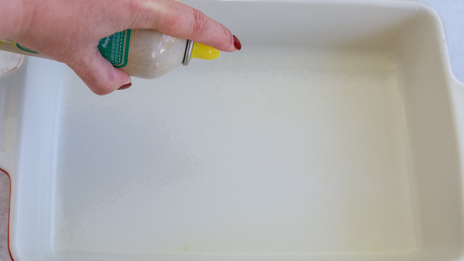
Could you estimate how far the spray can cap is from the camera? In cm, please. Answer: 41.3 centimeters, roughly.
